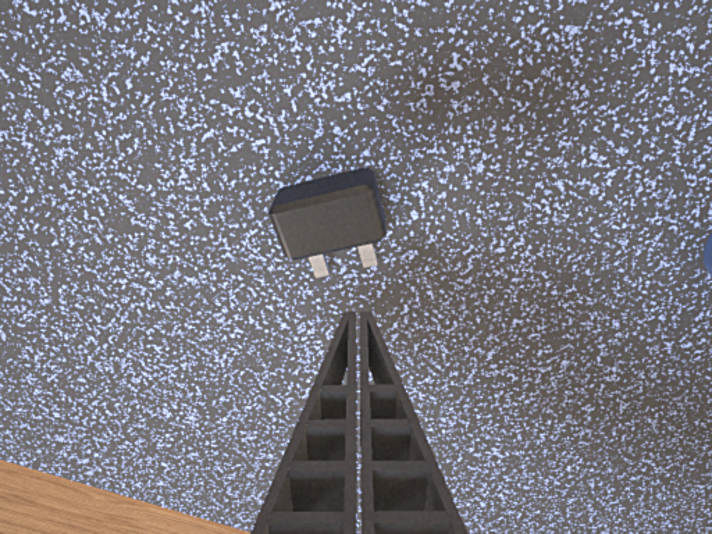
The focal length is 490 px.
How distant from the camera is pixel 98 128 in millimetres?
203

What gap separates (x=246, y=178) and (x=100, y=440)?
20.0 cm

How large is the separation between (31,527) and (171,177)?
1836 mm

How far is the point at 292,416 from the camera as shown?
0.934ft

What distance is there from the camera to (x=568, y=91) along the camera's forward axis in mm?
189

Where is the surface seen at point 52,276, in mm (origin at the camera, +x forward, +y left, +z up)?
(240, 148, -4)

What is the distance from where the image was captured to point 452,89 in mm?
191

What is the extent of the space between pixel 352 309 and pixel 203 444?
0.137 m

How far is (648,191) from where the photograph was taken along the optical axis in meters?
0.209

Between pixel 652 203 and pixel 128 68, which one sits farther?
pixel 652 203

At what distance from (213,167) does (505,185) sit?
124mm

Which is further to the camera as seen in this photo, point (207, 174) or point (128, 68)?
point (207, 174)

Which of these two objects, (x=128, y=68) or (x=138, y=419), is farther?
(x=138, y=419)

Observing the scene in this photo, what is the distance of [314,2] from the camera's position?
0.580 ft

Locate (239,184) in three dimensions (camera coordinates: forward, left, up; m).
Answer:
(0.213, 0.050, 0.036)

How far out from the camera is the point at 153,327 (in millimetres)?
255

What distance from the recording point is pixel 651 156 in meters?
0.201
